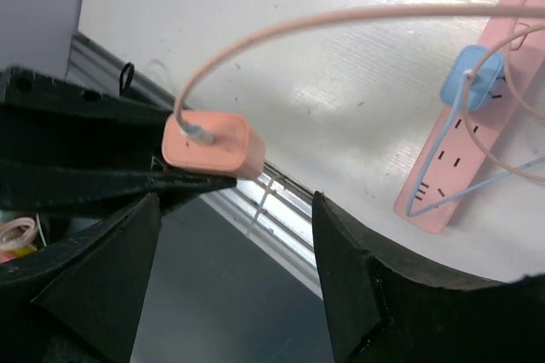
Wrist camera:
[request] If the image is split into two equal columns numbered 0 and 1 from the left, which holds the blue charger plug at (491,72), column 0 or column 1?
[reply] column 1
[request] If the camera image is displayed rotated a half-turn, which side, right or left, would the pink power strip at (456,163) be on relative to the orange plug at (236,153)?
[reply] left
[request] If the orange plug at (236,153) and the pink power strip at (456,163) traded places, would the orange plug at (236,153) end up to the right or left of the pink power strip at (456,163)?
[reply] right
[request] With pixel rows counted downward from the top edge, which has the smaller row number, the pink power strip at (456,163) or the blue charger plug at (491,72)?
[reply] the blue charger plug
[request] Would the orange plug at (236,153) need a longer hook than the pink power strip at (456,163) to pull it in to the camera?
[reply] no
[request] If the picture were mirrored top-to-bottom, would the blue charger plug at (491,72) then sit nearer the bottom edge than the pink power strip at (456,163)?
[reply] yes
